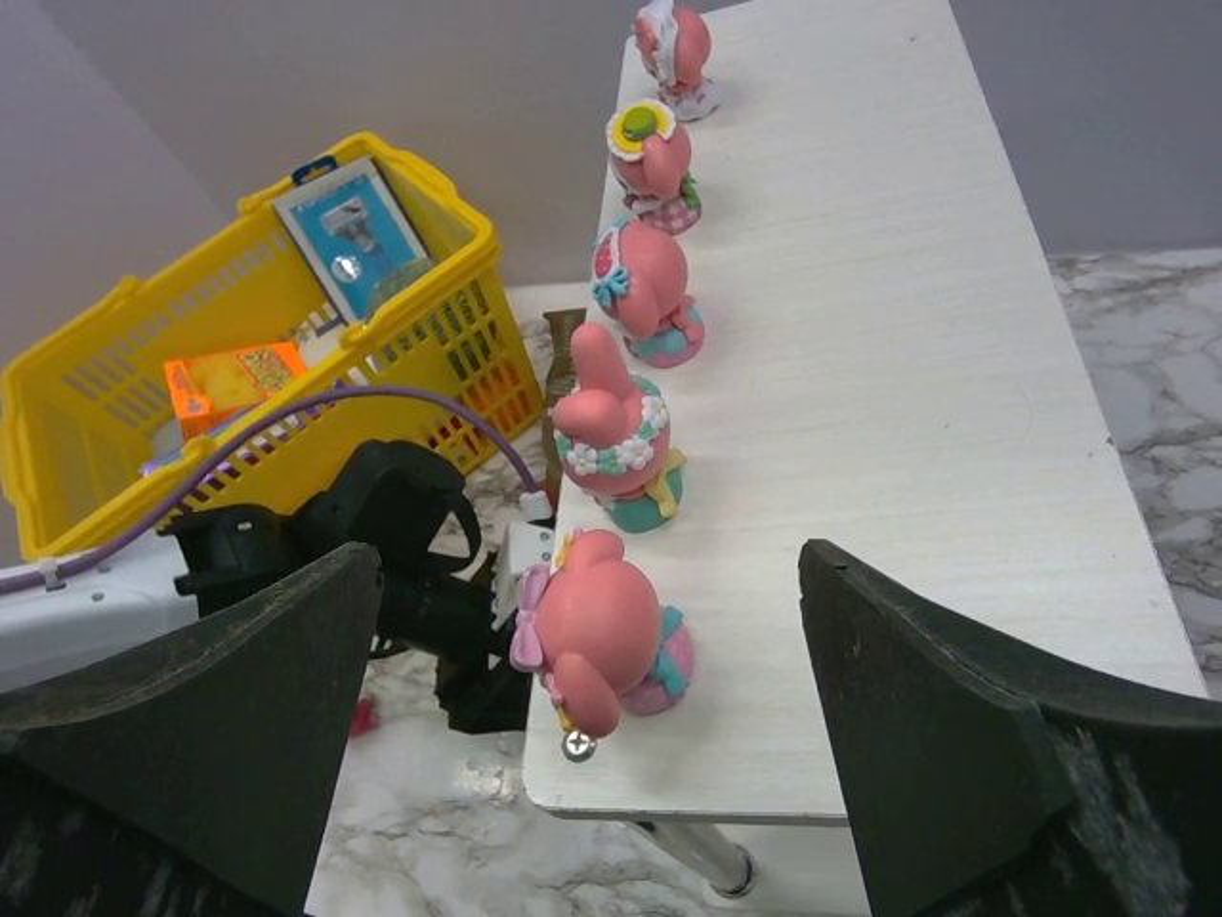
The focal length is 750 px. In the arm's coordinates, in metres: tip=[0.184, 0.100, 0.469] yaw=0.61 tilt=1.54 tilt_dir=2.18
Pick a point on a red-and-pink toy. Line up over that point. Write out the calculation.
Red-and-pink toy: at (608, 650)
Where the gripper would land: (705, 738)
Error right in the picture ≈ -0.015 m
Error up in the picture ≈ 0.009 m
Picture right, in the arm's axes = (cos(yaw), sin(yaw)) = (cos(0.61), sin(0.61)) = (0.820, 0.573)
Picture up, in the arm's axes = (-sin(yaw), cos(yaw)) = (-0.573, 0.820)
Move = error right × picture right + error up × picture up = -0.015 × (0.820, 0.573) + 0.009 × (-0.573, 0.820) = (-0.017, -0.001) m
Target = tip + move = (0.184, 0.100) + (-0.017, -0.001) = (0.167, 0.099) m
Length of the move = √((-0.017)² + (-0.001)²) = 0.017 m
Already lined up (within 0.02 m)? 0.017 < 0.02, so yes
